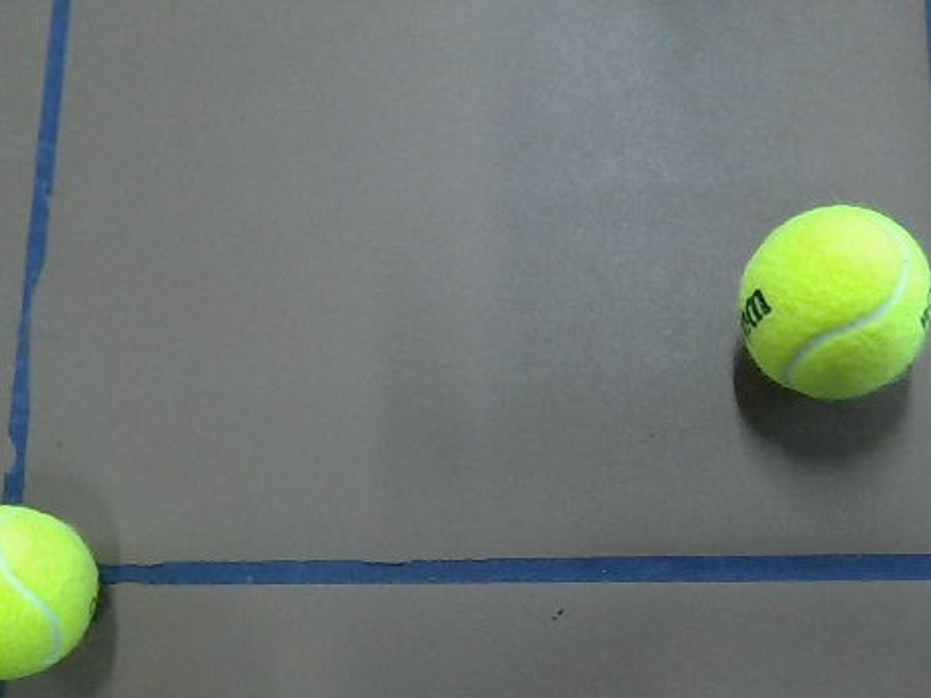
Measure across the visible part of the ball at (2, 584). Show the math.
True span: about 6.6 cm
Endpoints: (2, 506), (2, 678)
Span in the image = 678 - 506 = 172 px
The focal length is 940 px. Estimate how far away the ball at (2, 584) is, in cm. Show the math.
Distance from the camera = focal length * true span / span in the image = 940 * 6.6 / 172 = 36.1 cm
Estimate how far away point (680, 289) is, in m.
0.387
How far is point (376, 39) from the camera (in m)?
0.427
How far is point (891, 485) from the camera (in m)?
0.362
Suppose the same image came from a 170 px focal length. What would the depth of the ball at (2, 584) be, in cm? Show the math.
Distance from the camera = focal length * true span / span in the image = 170 * 6.6 / 172 = 6.5 cm
